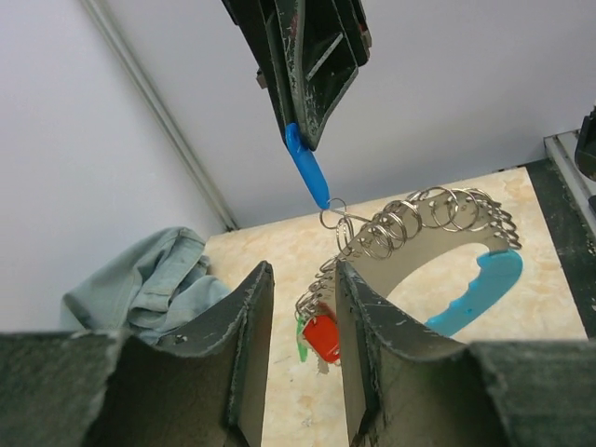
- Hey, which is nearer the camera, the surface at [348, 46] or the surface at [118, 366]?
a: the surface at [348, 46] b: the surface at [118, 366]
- b
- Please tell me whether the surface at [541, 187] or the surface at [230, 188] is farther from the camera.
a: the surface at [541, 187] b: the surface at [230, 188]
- b
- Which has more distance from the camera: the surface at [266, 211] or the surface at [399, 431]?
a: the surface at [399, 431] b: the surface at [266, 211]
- b
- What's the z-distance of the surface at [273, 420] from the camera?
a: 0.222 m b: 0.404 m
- b
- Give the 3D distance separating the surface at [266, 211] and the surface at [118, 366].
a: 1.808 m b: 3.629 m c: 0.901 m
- c
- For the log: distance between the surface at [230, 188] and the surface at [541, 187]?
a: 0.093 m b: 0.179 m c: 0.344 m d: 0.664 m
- d
